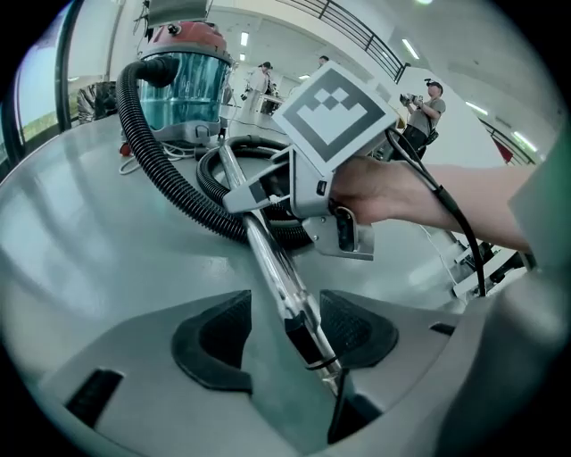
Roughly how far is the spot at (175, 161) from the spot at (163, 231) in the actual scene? approx 26.9 centimeters
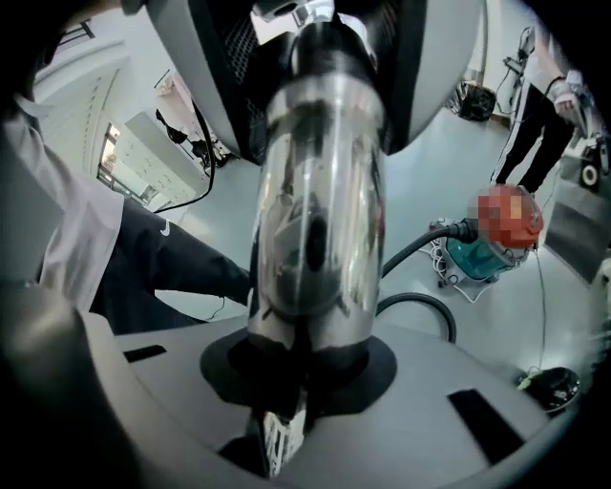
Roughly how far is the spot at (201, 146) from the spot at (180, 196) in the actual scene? approx 129.2 centimeters
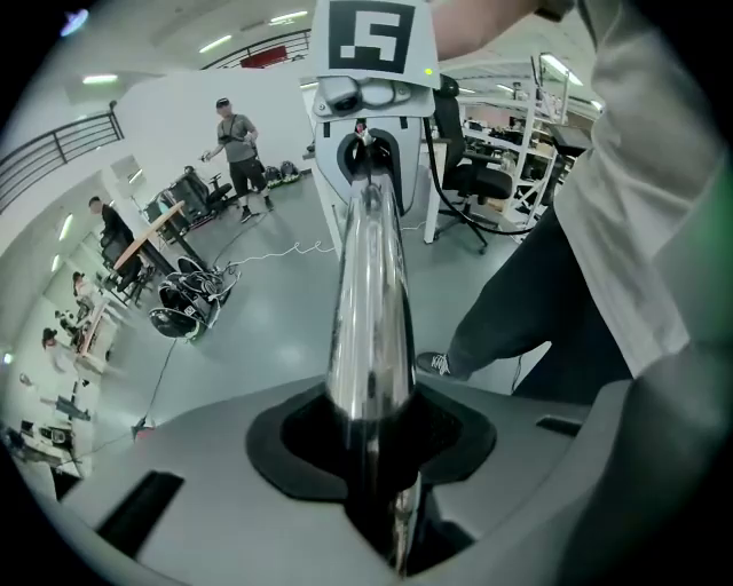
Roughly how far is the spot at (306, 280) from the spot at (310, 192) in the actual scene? approx 183.4 centimeters
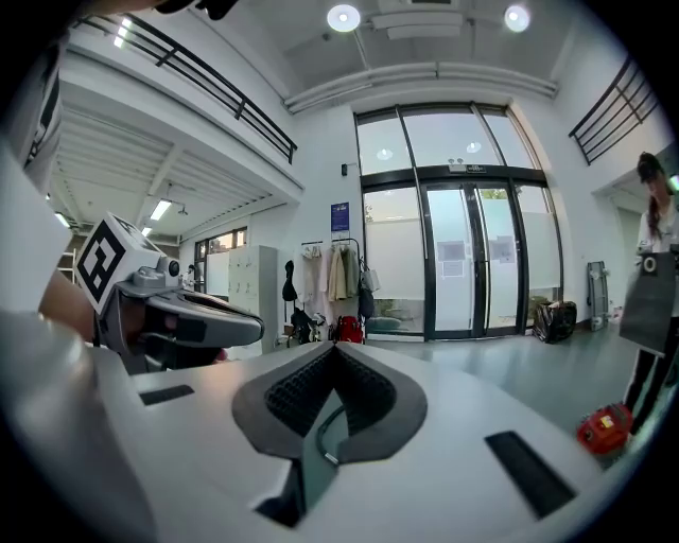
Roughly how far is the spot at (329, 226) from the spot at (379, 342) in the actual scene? approx 197.3 centimeters
